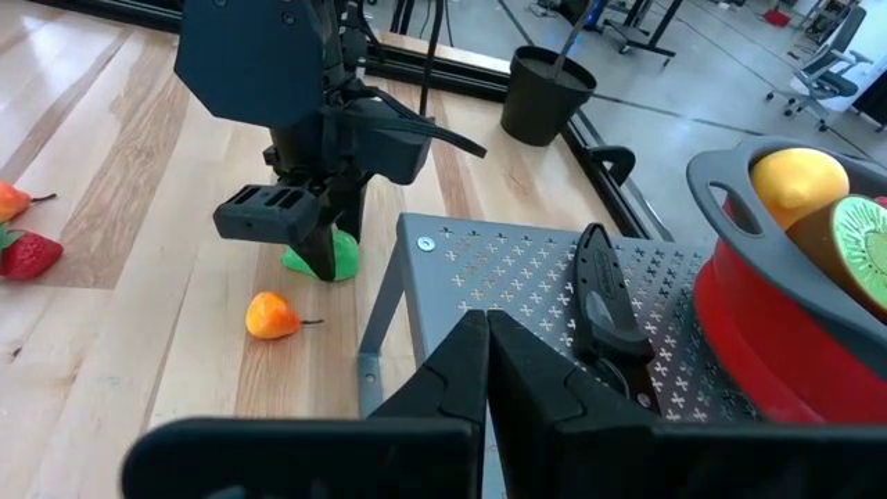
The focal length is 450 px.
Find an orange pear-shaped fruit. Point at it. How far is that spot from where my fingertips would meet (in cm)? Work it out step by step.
Where the fingertips would meet: at (487, 328), depth: about 10.9 cm
Orange pear-shaped fruit: at (272, 318), depth: about 30.1 cm
Ahead = object depth - fingertip depth = 30.1 - 10.9 = 19.2 cm
Right of the fingertips: about -12.5 cm
Down from the fingertips: about 2.6 cm
Straight-line distance = sqrt(ahead^2 + right^2 + down^2) = sqrt(19.2^2 + (-12.5)^2 + 2.6^2) = 23.1 cm
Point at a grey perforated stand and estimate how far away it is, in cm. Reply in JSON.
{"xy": [513, 277], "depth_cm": 23.0}
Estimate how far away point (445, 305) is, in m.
0.203
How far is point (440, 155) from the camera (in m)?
0.550
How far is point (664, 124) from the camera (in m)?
3.393
